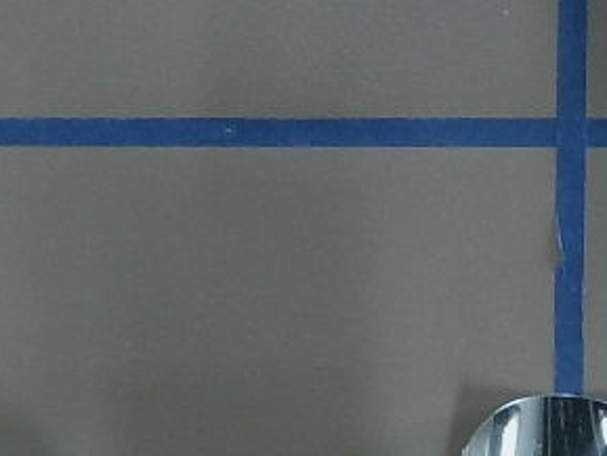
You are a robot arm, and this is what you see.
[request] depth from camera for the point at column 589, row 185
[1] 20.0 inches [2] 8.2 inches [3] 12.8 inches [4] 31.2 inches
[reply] 3
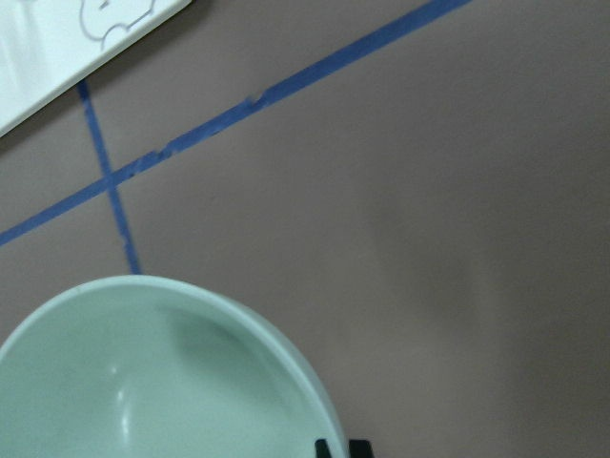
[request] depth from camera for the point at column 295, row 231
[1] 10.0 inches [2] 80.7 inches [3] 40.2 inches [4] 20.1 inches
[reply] 1
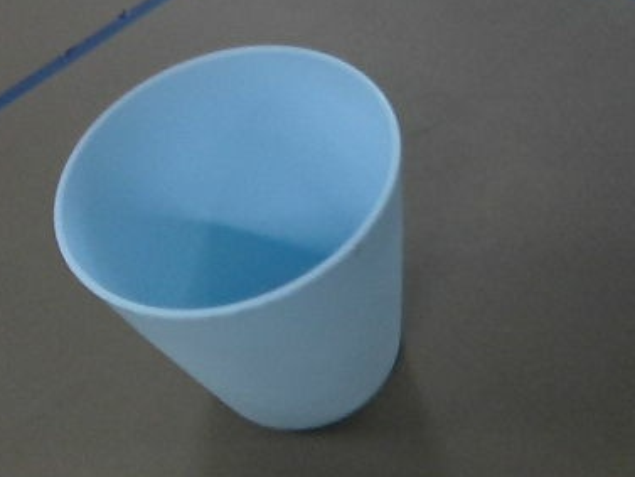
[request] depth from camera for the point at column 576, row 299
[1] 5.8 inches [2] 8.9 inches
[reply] 2
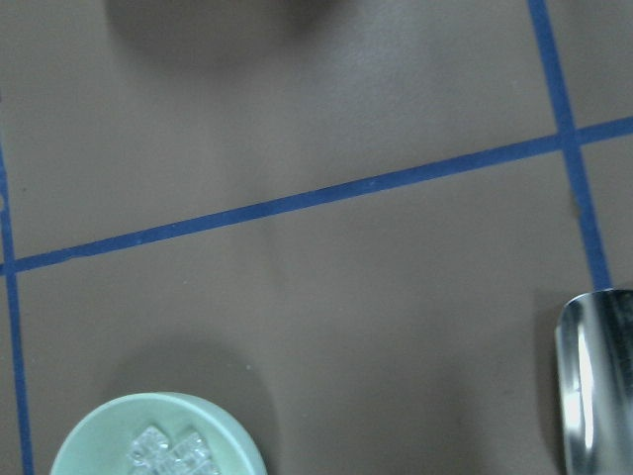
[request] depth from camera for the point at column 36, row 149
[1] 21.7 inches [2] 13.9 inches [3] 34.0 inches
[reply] 2
